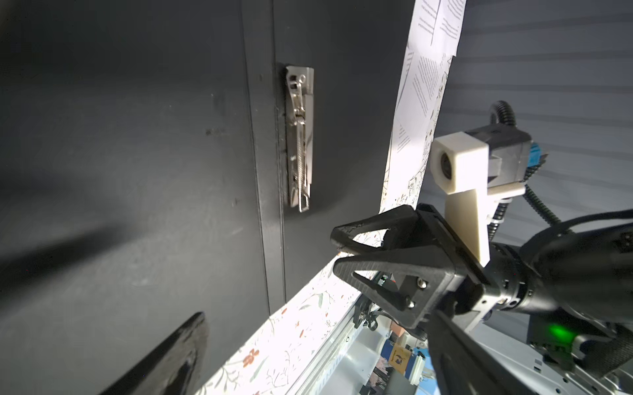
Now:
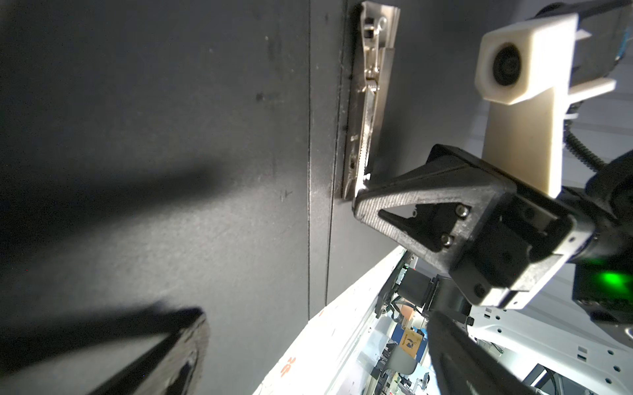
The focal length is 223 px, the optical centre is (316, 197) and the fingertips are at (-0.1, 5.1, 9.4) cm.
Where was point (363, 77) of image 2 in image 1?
[293, 114]
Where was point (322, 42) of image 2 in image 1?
[259, 93]
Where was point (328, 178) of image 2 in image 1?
[275, 190]
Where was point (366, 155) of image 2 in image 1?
[303, 169]
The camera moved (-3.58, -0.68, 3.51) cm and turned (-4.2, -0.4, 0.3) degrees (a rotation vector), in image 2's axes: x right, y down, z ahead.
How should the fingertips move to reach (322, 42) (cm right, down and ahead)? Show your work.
Same point in image 1: (259, 93)
Lens distortion: small
With the camera's turn undone = (259, 93) rotated by (4.2, 0.4, -0.3) degrees = (258, 73)
Shift in x = 258 − 322 = -64 px
Pixels from centre = 258 − 316 = -58 px
Depth = (focal length × move right − pixels from centre × move ahead) ÷ shift = (223 × (-3.58) − (-58) × 3.51) ÷ (-64) = (-798.34 − (-203.58)) ÷ (-64) = -594.76 ÷ (-64) = 9.3 cm
Right of the camera ≈ 0.3 cm
Down from the camera ≈ -6.1 cm
Offset = (right, down, depth) − fingertips = (0.3, -6.1, 9.3) − (-0.1, 5.1, 9.4) = (0.4, -11.2, -0.1) cm
Between the fingers? no
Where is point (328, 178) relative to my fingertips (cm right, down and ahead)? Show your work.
Same point in image 1: (275, 190)
Lens distortion: small
With the camera's turn undone = (275, 190) rotated by (4.2, 0.4, -0.3) degrees = (276, 174)
Shift in x = 276 − 328 = -52 px
Pixels from centre = 276 − 316 = -40 px
Depth = (focal length × move right − pixels from centre × move ahead) ÷ shift = (223 × (-3.58) − (-40) × 3.51) ÷ (-52) = (-798.34 − (-140.4)) ÷ (-52) = -657.94 ÷ (-52) = 12.7 cm
Right of the camera = (x − centre x) × depth ÷ focal length = (328 − 316) × 12.7 ÷ 223 = 0.7 cm
Down from the camera = (y − centre y) × depth ÷ focal length = (178 − 197) × 12.7 ÷ 223 = -1.1 cm
Offset = (right, down, depth) − fingertips = (0.7, -1.1, 12.7) − (-0.1, 5.1, 9.4) = (0.8, -6.2, 3.3) cm
Between the fingers? no
